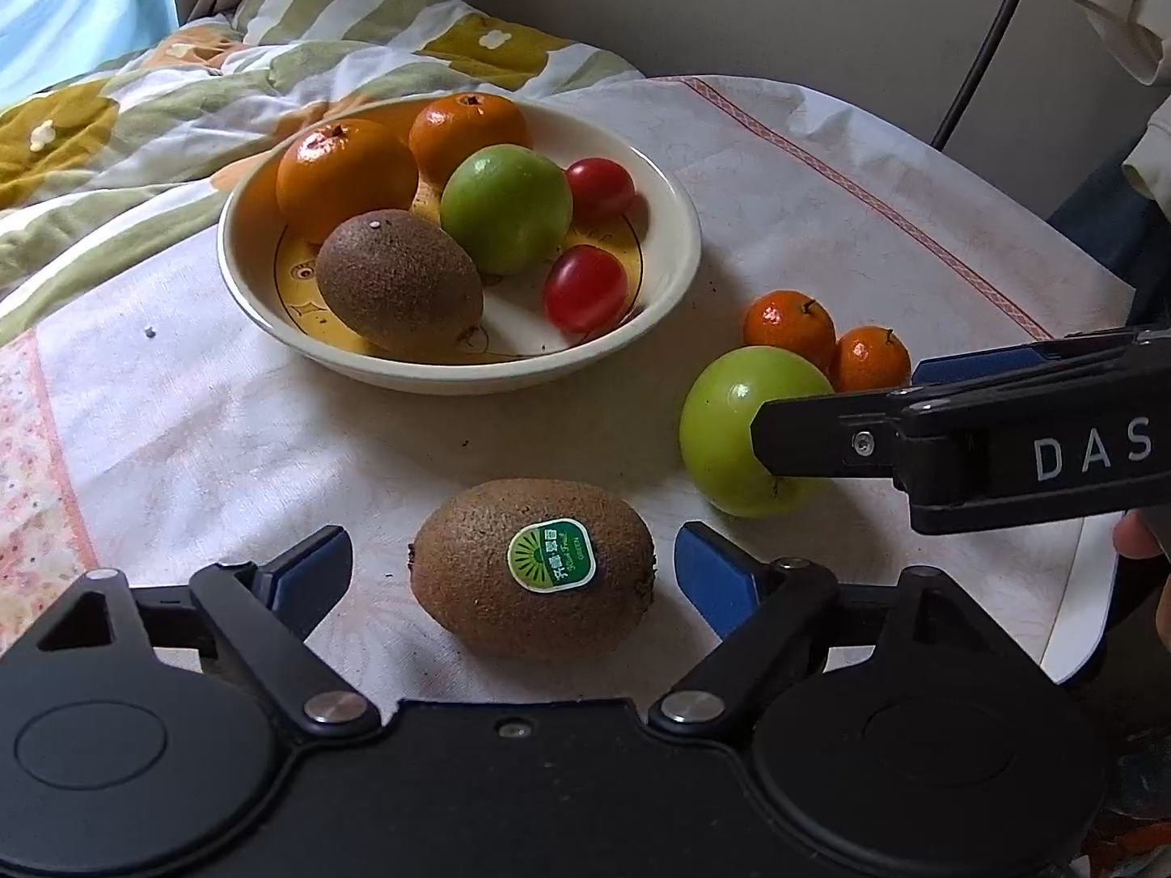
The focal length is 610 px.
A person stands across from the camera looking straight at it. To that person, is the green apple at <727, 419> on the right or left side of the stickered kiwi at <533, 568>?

left

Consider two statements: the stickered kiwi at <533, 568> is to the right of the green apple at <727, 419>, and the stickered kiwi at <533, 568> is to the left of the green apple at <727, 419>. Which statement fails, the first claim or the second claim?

the first claim

